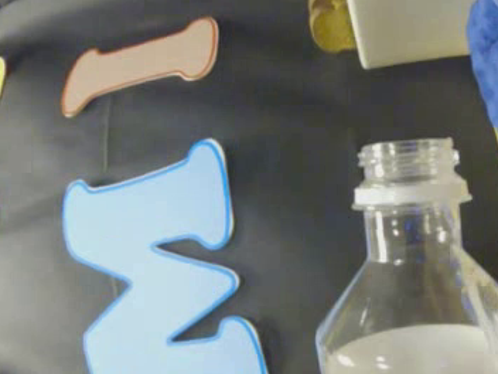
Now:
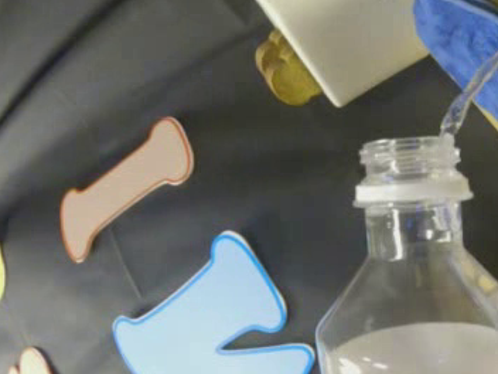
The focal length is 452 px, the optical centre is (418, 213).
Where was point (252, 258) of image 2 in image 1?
[222, 173]
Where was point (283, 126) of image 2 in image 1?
[307, 66]
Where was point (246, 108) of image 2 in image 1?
[282, 37]
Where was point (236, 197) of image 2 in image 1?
[235, 112]
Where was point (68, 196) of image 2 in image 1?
[88, 54]
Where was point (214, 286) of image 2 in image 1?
[176, 185]
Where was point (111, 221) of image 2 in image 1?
[114, 90]
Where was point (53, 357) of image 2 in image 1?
out of view
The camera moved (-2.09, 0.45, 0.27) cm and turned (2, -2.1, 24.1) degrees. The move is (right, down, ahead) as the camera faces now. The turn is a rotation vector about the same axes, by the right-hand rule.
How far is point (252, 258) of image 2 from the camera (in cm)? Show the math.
In image 1: (222, 173)
Lens distortion: too large to triangulate
Depth by eye ≈ 60.7 cm
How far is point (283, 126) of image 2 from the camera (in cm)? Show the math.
In image 1: (307, 66)
Lens distortion: too large to triangulate
Depth by eye ≈ 65.0 cm
